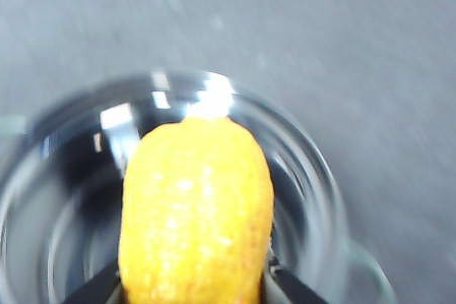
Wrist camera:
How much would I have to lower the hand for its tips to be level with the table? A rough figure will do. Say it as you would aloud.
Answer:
Twenty-seven centimetres.
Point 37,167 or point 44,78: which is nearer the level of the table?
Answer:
Point 44,78.
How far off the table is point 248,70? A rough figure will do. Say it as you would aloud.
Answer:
Zero centimetres.
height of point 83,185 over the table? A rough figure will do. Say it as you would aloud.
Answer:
Eight centimetres.
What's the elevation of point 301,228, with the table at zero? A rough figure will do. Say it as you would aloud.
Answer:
Ten centimetres.
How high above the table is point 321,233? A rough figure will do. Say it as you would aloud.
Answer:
Twelve centimetres.
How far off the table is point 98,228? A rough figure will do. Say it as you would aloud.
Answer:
Five centimetres.
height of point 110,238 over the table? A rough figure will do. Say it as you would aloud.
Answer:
Five centimetres.
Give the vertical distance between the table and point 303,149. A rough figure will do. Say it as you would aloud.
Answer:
Thirteen centimetres.
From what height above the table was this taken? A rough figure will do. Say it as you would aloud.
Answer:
Forty centimetres.
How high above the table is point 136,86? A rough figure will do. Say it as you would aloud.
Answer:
Fourteen centimetres.
